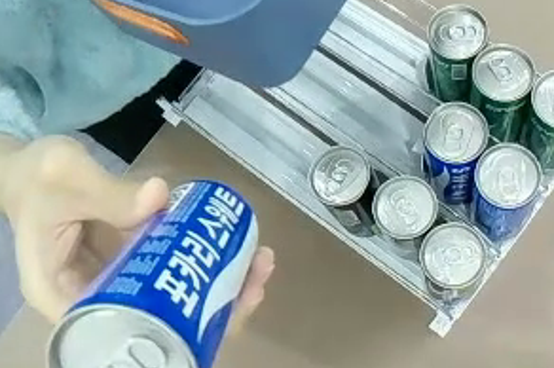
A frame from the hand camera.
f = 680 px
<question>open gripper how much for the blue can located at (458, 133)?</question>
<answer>4.3 cm.</answer>
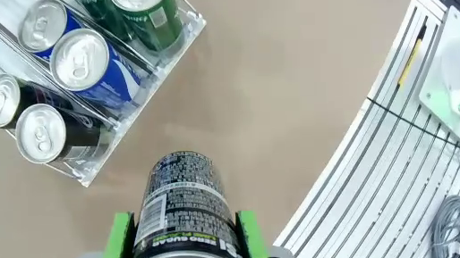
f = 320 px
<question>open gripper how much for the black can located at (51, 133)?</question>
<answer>4.5 cm.</answer>
